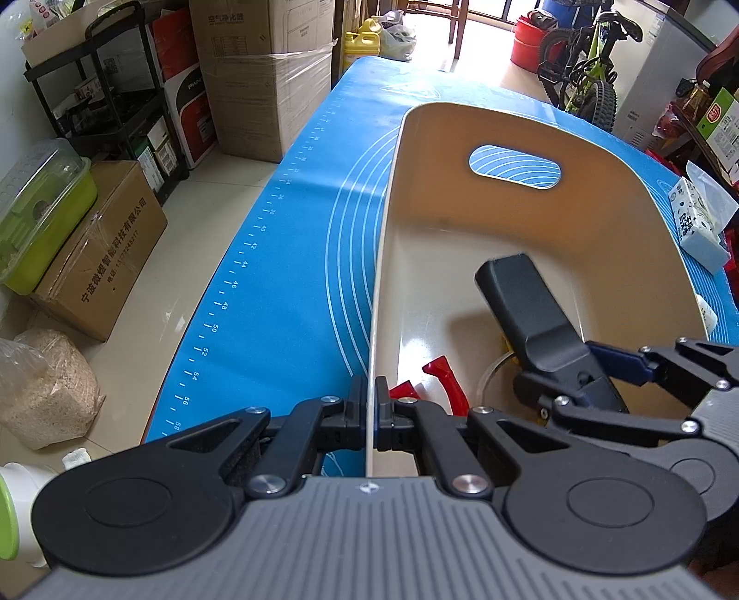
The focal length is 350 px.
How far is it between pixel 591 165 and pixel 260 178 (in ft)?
3.04

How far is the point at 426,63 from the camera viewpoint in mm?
1435

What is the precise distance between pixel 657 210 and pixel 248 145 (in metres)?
1.05

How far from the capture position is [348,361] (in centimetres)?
24.0

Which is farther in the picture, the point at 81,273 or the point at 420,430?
the point at 81,273

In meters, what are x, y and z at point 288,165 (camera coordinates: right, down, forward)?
(-0.088, -0.143, 0.330)

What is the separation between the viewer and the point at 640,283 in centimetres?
20.6

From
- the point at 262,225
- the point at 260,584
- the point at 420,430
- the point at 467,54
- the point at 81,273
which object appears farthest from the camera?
the point at 467,54

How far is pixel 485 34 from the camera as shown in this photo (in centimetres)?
189.1

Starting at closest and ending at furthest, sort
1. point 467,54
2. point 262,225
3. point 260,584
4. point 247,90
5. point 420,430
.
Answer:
point 260,584 < point 420,430 < point 262,225 < point 247,90 < point 467,54

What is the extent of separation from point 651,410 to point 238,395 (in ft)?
0.94

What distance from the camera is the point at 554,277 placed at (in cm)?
28.9

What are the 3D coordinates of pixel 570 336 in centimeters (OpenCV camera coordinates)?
(11.4, 1.9, 17.6)

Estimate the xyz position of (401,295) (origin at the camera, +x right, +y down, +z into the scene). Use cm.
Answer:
(2.2, -0.7, 26.5)

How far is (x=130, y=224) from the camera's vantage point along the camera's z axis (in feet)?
2.22

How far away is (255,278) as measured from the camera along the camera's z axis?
0.27 m

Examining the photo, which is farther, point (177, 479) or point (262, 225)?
point (262, 225)

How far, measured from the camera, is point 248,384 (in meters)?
0.23

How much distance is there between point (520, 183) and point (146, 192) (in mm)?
844

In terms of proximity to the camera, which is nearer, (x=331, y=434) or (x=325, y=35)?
(x=331, y=434)

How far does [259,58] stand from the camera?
26.03 inches

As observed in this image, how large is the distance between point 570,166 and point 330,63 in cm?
105.9

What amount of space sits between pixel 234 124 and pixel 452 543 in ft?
3.59
